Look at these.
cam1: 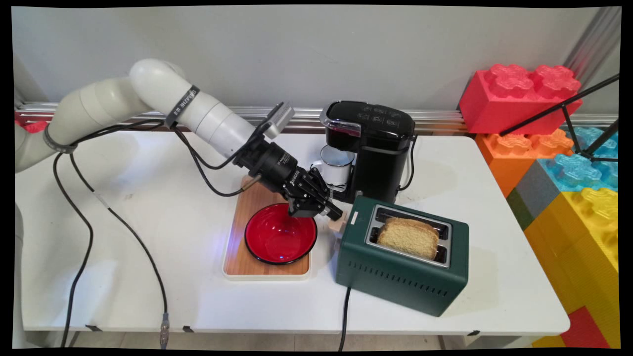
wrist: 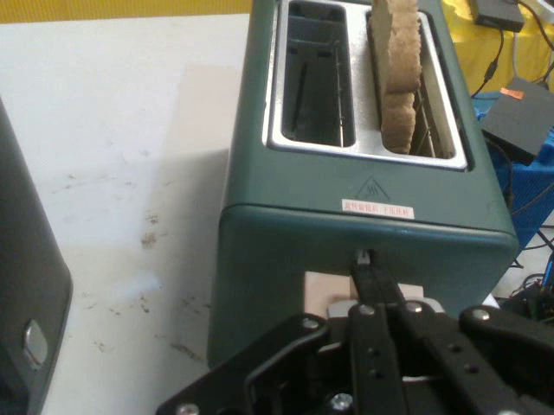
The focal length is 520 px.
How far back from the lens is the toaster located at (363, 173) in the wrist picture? About 234 mm.
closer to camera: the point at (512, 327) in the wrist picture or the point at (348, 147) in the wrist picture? The point at (512, 327) in the wrist picture.
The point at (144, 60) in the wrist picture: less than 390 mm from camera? No.
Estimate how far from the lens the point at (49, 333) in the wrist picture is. About 302 mm.
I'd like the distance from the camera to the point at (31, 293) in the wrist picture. About 275 mm.
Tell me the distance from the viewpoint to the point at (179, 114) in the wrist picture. About 490 mm.
